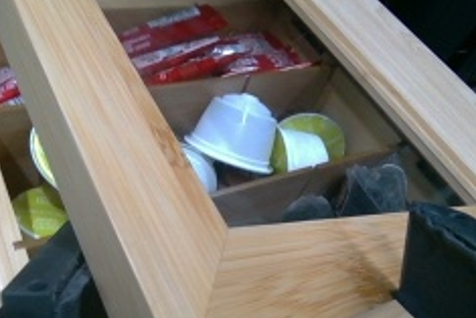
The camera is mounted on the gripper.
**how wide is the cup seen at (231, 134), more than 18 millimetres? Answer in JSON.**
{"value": true}

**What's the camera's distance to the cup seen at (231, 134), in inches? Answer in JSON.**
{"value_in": 9.0}

